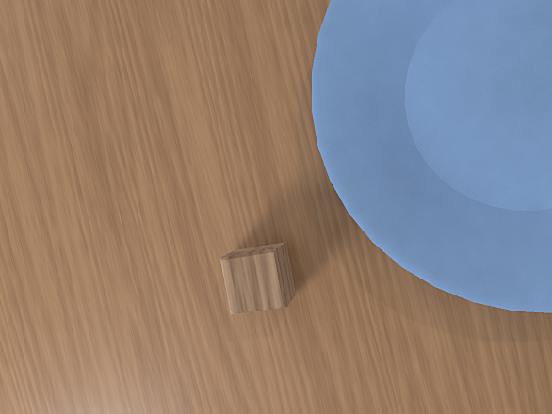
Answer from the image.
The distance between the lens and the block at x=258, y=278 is 0.199 m.
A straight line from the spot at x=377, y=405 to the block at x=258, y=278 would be 0.081 m long.
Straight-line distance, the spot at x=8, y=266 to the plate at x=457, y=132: 0.230 m.
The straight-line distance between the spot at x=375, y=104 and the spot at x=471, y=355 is 0.114 m.
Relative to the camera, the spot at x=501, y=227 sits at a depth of 0.194 m.
